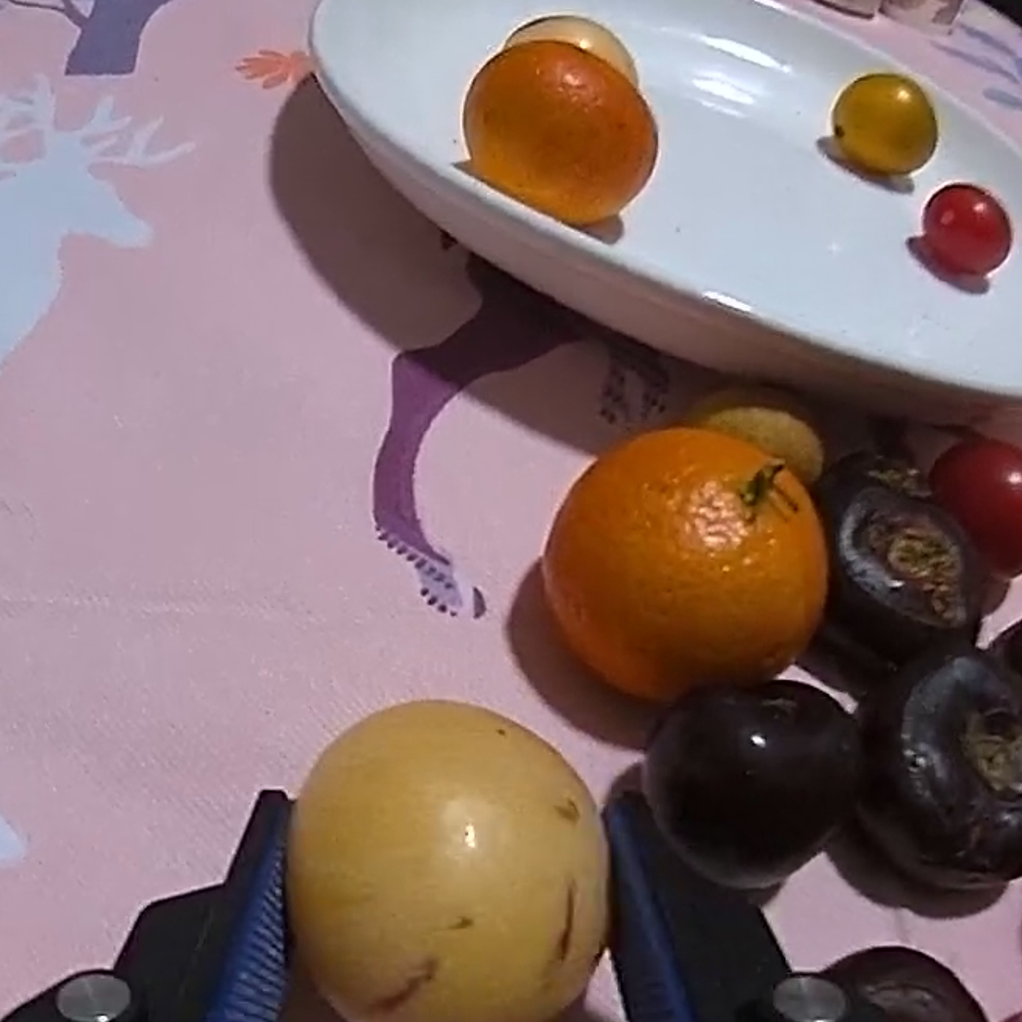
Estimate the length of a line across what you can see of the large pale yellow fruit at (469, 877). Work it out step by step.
Physical size ≈ 3.6 cm
Edge pixels: (287, 877), (605, 877)
Apparent size = 605 − 287 = 318 px
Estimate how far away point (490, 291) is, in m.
0.216
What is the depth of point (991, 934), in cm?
13.9
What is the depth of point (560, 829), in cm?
10.2
